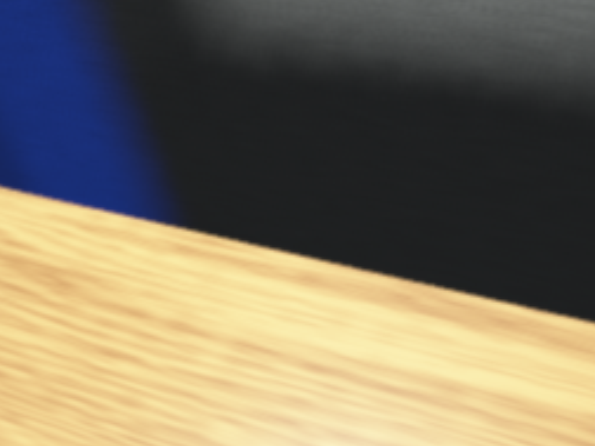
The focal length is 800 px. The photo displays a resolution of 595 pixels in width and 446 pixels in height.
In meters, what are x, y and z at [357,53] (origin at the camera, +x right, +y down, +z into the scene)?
(0.044, -0.122, 0.596)

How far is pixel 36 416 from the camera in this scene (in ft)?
0.92

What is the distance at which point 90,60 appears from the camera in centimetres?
72.2

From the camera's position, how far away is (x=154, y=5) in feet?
2.12

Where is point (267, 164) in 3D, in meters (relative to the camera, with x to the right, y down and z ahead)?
(-0.026, -0.051, 0.718)

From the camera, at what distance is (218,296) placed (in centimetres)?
31.1

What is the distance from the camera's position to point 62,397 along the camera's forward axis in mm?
286

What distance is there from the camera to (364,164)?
2.196 feet

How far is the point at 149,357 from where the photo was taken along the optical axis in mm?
294

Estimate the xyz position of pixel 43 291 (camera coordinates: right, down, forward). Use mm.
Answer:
(-103, 28, 326)

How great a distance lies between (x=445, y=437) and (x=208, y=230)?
591 millimetres

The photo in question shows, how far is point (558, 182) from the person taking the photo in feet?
1.97

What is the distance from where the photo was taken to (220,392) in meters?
0.28
